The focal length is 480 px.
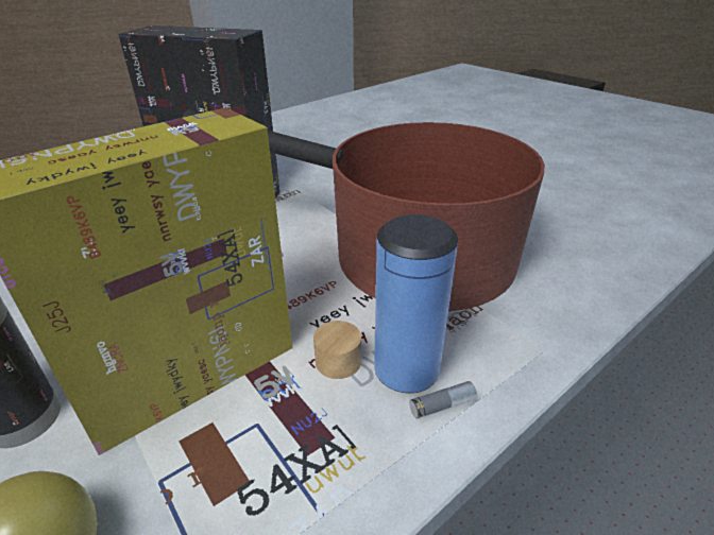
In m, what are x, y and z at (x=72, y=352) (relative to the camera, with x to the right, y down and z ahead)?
(-0.171, 0.052, 0.280)

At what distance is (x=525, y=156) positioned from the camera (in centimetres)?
48.7

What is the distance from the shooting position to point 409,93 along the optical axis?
3.425 ft

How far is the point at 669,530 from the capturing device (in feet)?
3.818

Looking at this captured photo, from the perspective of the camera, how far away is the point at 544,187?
2.185ft

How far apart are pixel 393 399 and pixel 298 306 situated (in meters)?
0.141

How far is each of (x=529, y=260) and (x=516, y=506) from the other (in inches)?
36.96

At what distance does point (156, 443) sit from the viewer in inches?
13.24

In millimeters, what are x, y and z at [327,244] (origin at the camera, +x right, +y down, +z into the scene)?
(-34, -26, 549)

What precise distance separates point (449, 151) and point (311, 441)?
0.366m

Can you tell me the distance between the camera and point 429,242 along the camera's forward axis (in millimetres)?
303

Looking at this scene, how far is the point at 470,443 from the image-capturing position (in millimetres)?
339

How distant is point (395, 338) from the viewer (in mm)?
339

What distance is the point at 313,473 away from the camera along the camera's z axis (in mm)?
318

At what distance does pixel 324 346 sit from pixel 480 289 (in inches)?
6.42

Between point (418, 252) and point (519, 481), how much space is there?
46.65 inches

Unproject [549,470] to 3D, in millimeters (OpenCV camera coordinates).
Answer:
(513, 542, 1286)
